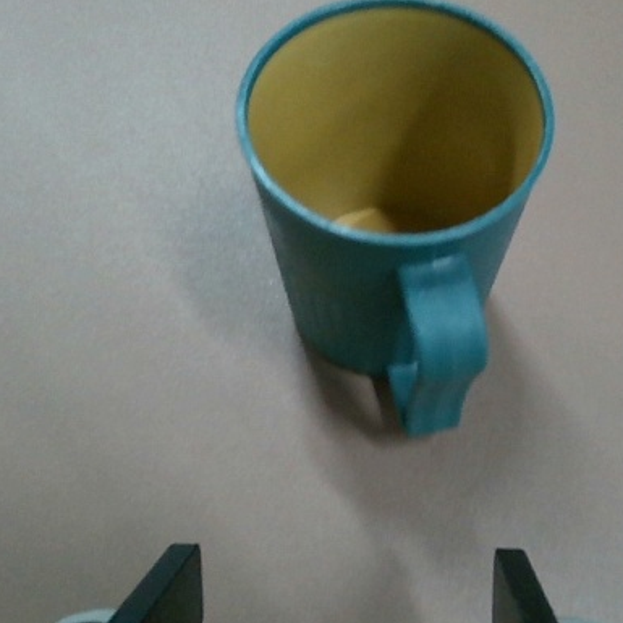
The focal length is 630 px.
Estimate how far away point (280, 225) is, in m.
0.165
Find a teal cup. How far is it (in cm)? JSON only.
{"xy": [398, 115], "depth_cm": 21.3}
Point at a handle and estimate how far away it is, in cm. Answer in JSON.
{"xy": [431, 385], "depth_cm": 16.3}
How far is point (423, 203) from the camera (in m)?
0.254
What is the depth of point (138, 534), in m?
0.210
